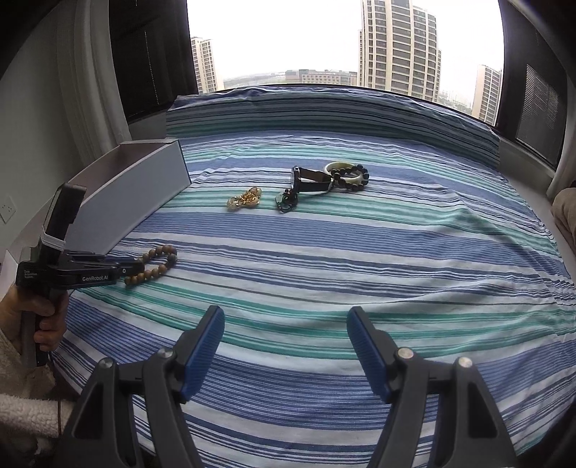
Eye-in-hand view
When pixel (344, 229) and pixel (310, 103) are compared by camera distance, the farther is pixel (310, 103).
The distance from the camera to pixel (197, 160) is 0.502 m.
The distance from the camera to pixel (226, 403) is 0.152 m.
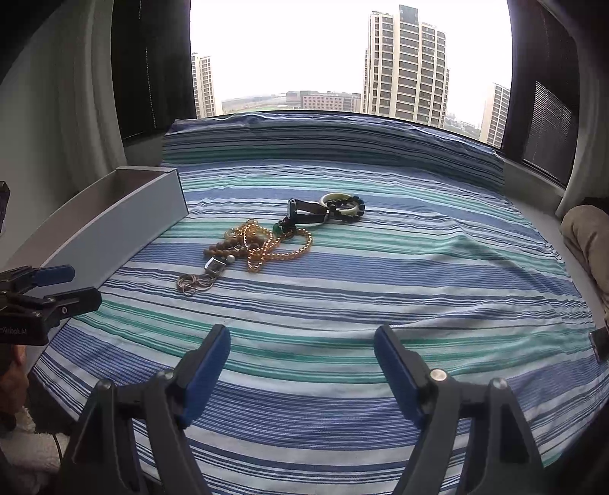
When pixel (485, 344) and pixel (297, 86) are compared by camera distance, the farther is pixel (297, 86).
The distance from the camera to pixel (346, 444) is 0.152 m.
The distance from the camera to pixel (415, 170) is 0.603 m.
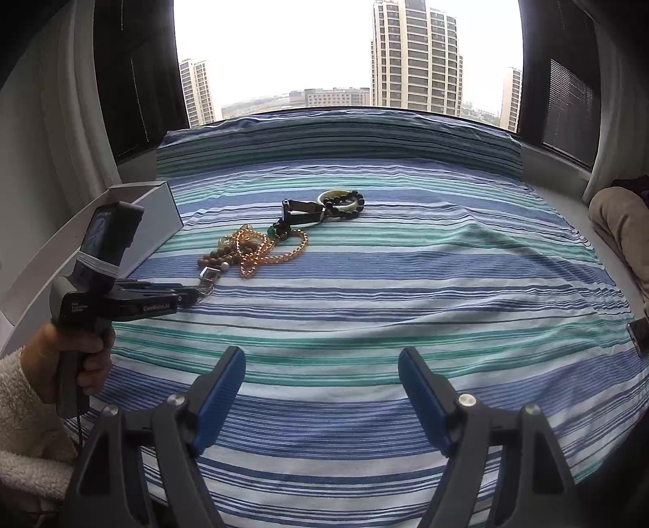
When pixel (400, 478) and pixel (378, 83) are compared by camera distance, the farther is pixel (378, 83).
The distance from the camera to pixel (450, 210) is 0.402 m.
The distance from the camera to pixel (424, 275) is 0.293 m.
